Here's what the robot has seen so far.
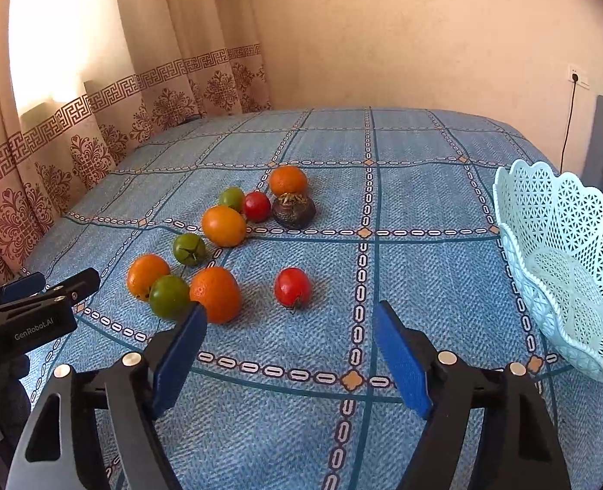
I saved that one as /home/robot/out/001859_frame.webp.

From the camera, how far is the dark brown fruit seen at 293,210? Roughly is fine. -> 235mm
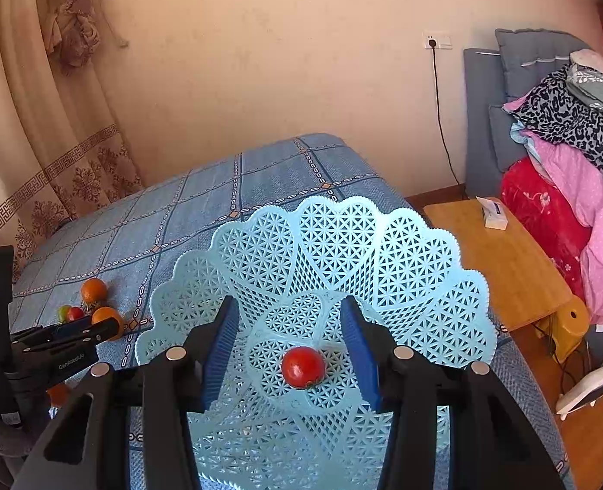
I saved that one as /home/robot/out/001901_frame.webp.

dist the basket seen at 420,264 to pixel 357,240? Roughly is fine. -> 59mm
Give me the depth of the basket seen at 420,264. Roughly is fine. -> 180mm
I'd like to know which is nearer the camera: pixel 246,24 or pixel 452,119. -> pixel 246,24
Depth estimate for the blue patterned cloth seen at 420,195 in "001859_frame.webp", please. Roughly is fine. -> 256mm
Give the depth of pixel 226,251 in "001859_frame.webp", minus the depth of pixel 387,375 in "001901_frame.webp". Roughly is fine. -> 163mm
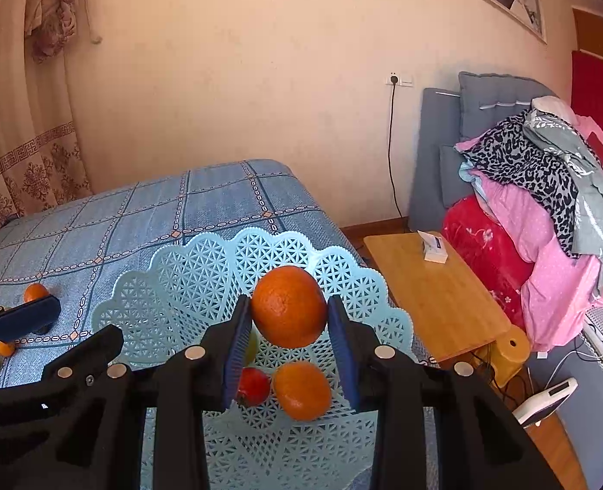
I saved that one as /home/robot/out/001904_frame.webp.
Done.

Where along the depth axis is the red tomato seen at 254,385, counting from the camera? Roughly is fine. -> 150mm
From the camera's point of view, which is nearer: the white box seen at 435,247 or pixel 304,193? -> pixel 304,193
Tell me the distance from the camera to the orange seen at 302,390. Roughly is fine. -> 140mm
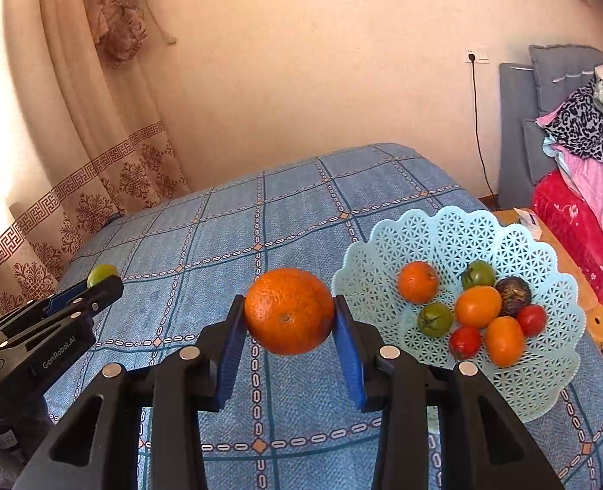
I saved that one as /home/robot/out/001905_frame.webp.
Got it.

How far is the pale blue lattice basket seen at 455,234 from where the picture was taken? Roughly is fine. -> 242mm
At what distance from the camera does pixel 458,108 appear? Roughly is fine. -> 1027mm
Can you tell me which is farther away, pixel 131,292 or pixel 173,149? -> pixel 173,149
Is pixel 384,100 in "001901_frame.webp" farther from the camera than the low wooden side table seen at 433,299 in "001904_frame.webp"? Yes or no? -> yes
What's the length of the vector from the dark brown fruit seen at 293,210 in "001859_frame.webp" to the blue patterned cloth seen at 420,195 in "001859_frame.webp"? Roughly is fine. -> 135mm
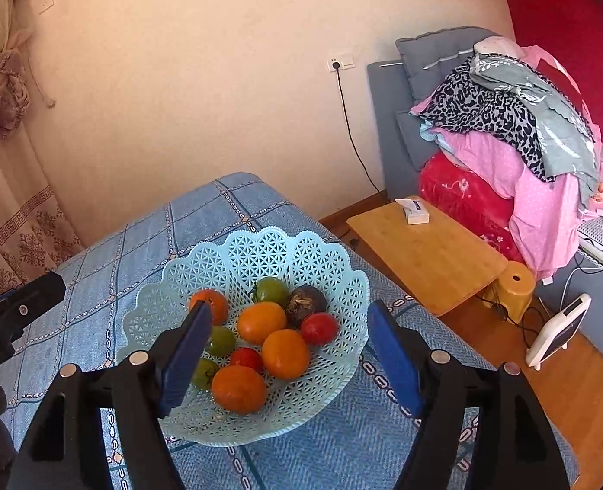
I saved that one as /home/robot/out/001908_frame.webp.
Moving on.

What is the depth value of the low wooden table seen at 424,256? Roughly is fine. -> 860mm
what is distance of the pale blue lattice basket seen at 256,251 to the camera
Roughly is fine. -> 286mm
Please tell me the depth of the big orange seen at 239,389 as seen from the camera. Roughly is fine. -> 156mm
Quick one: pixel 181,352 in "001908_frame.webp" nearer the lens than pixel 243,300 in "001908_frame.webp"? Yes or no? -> yes
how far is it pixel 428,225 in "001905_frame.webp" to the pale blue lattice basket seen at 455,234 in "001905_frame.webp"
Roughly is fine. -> 32mm
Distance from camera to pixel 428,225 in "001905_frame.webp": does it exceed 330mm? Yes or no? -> no
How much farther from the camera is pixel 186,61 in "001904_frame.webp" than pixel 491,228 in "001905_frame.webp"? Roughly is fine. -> 594mm
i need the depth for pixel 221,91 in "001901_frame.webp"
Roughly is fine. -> 945mm
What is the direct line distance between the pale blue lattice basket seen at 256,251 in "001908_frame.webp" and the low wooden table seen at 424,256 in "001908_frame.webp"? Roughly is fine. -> 750mm
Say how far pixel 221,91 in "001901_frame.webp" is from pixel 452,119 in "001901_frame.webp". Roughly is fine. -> 1148mm
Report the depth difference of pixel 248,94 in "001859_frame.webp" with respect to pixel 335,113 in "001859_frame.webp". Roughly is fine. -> 550mm
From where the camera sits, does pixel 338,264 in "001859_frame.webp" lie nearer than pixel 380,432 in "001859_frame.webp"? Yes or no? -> no
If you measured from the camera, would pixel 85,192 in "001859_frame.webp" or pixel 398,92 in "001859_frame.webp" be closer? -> pixel 85,192 in "001859_frame.webp"
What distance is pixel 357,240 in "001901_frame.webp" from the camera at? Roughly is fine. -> 219mm
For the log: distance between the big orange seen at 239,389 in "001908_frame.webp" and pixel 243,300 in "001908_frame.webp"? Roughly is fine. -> 127mm
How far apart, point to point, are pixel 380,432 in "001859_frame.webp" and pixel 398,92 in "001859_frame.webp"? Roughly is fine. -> 1175mm
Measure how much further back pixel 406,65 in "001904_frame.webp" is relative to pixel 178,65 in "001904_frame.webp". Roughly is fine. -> 228mm
